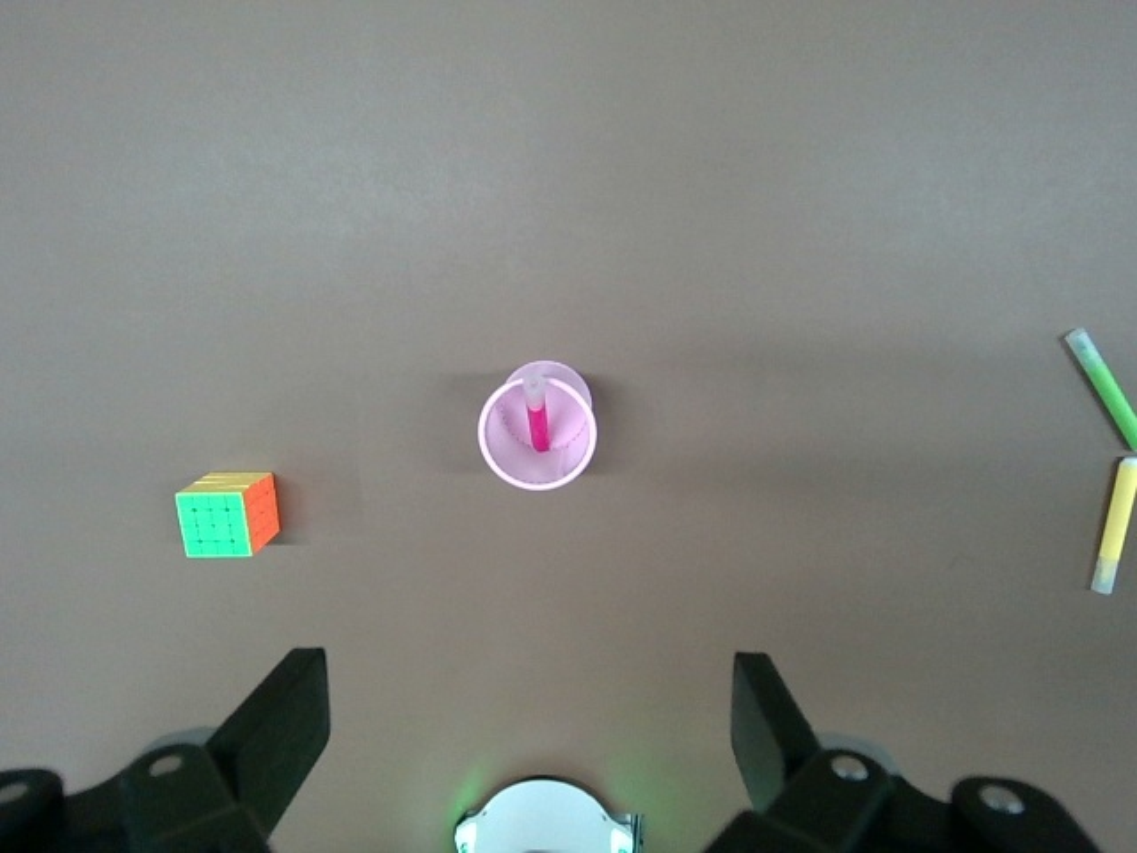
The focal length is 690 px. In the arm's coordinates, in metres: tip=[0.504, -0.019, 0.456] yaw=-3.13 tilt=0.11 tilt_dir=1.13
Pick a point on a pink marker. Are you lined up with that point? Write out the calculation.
Pink marker: pixel (535, 382)
Going straight down, the gripper lands at: (583, 418)
Error right in the image ~ -0.033 m
Error up in the image ~ 0.036 m
Image right, in the arm's axes = (cos(yaw), sin(yaw)) = (cos(-3.13), sin(-3.13)) = (-1.000, -0.012)
Image up, in the arm's axes = (-sin(yaw), cos(yaw)) = (0.012, -1.000)
Move = error right * image right + error up * image up = -0.033 * (-1.000, -0.012) + 0.036 * (0.012, -1.000) = (0.033, -0.036) m
Goal = tip + move = (0.504, -0.019) + (0.033, -0.036) = (0.537, -0.055) m
Distance to move = sqrt(0.033**2 + (-0.036)**2) = 0.049 m
Lined up (within 0.02 m)? 0.049 >= 0.02, so no
